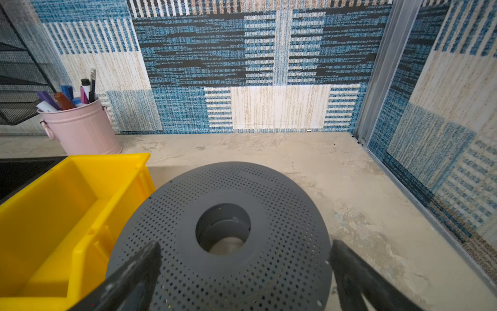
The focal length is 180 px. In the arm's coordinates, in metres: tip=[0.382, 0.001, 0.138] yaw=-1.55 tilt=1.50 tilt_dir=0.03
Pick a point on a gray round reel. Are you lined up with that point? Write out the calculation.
Gray round reel: pixel (269, 202)
Spot straight below the gripper: (247, 308)
Gap right in the picture ≈ 0.026 m
Gap up in the picture ≈ 0.092 m
Picture right, in the arm's axes = (cos(yaw), sin(yaw)) = (cos(-1.55), sin(-1.55)) = (0.021, -1.000)
Picture up, in the arm's axes = (-sin(yaw), cos(yaw)) = (1.000, 0.021)
Move = gap right × picture right + gap up × picture up = 0.026 × (0.021, -1.000) + 0.092 × (1.000, 0.021) = (0.093, -0.024) m
Target = tip + move = (0.382, 0.001) + (0.093, -0.024) = (0.475, -0.023) m
Length of the move = √(0.093² + (-0.024)²) = 0.096 m
Lined up (within 0.02 m)? 0.096 ≥ 0.02, so no
